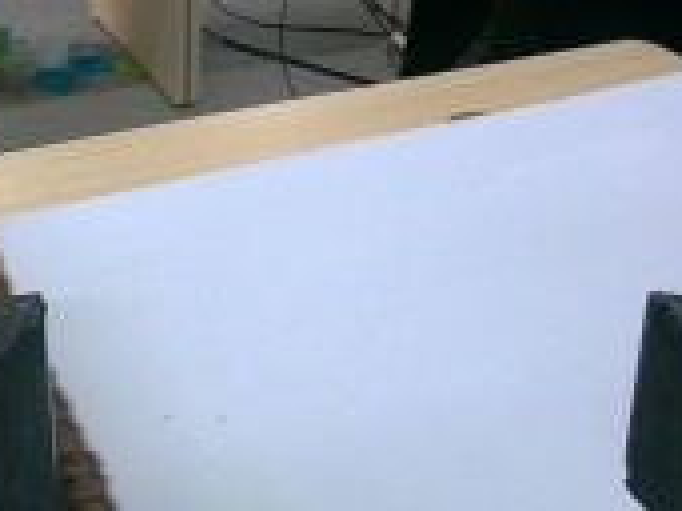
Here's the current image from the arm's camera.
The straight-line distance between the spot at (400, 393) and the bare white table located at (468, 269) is 11 centimeters.
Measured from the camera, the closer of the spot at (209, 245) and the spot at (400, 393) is the spot at (400, 393).
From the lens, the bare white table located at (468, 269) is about 46 centimeters away.
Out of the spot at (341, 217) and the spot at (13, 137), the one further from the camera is the spot at (13, 137).
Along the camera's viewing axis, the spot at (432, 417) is 37 centimeters out.
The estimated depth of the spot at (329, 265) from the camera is 44 centimeters.
